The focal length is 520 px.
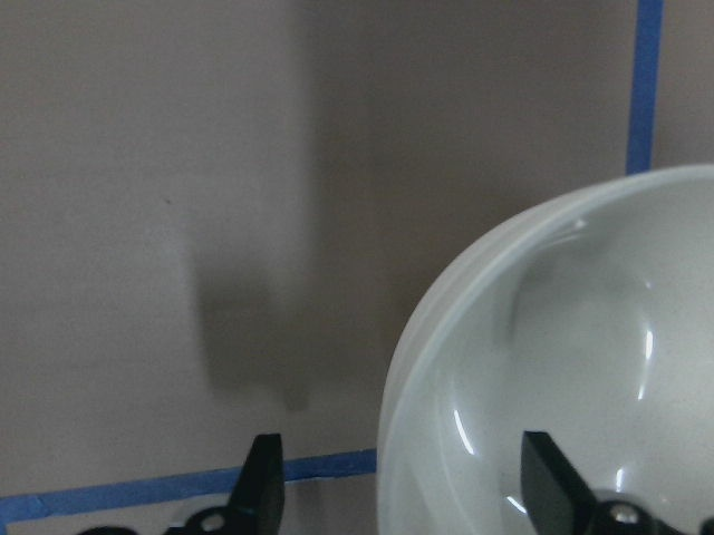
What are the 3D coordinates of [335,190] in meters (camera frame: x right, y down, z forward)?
(-0.008, -0.027, 0.173)

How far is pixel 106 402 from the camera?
0.576ft

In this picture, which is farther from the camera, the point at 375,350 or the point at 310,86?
the point at 375,350

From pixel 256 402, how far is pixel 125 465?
0.164 ft

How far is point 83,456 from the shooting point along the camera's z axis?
178 mm

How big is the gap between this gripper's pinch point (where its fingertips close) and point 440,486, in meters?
0.04

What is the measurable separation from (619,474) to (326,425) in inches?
4.45

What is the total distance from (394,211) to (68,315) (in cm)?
11.2

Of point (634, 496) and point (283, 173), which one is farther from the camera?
point (634, 496)

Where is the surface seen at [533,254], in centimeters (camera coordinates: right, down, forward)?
(6.2, -0.5, 18.3)

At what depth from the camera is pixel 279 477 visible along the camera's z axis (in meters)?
0.14

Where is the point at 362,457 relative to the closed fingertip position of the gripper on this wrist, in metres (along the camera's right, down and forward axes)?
(-0.012, 0.014, 0.036)

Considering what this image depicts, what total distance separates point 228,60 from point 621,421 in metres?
0.19

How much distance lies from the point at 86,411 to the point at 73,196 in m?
0.07

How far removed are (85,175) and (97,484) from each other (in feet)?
0.35

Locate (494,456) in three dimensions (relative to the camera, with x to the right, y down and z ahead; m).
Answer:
(0.051, 0.070, 0.194)

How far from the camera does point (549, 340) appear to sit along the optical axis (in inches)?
7.54

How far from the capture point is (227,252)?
0.17 m

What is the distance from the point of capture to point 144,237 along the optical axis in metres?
0.17

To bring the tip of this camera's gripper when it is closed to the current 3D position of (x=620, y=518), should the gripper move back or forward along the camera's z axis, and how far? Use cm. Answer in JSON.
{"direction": "back", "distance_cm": 5.7}

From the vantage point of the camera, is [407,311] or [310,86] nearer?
[310,86]

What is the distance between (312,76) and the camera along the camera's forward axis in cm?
16.4

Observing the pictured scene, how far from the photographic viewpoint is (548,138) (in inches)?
7.18

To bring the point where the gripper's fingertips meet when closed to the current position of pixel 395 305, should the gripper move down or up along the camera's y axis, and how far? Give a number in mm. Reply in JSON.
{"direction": "up", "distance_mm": 44}

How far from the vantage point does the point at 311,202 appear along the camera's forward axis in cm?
17.3
